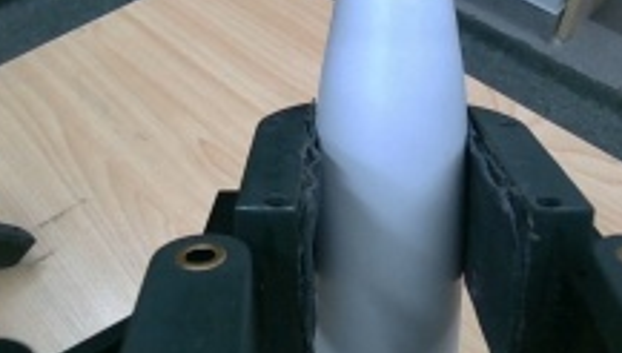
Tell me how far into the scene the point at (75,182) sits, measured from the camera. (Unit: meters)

That's 0.388 m.

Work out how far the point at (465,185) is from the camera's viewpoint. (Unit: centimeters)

Somewhere near 9.5 cm.

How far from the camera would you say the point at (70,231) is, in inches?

About 14.4 in from the camera.

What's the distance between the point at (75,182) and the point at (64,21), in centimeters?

About 123.2 cm apart.

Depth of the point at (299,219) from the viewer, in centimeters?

Maybe 7.7 cm.

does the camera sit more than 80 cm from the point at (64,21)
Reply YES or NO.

YES

